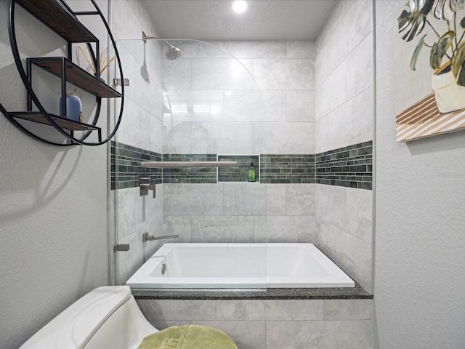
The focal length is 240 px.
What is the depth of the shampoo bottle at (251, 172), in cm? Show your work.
Edges: (251, 163), (251, 182)
Physical span ~ 13.3 cm
Span in the image = 182 - 163 = 19 px
Depth = focal length * physical span / span in the image = 240 * 13.3 / 19 = 168.0 cm
